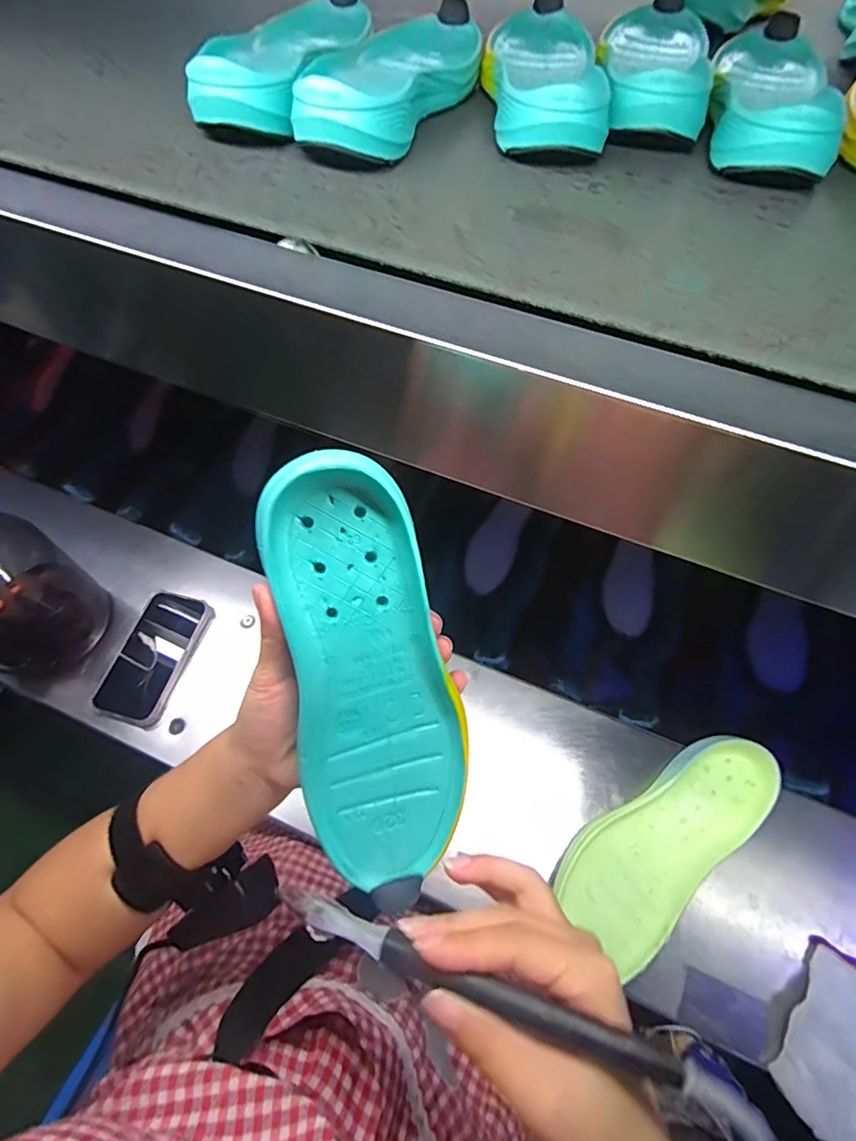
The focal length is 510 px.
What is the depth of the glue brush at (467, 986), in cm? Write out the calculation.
Edges: (282, 899), (682, 1082)
True size across the line of sight ≈ 18.2 cm
Size in the image = sqrt((682 - 282)^2 + (1082 - 899)^2) = 440 px
Distance from the camera = focal length * true size / size in the image = 510 * 18.2 / 440 = 21.1 cm
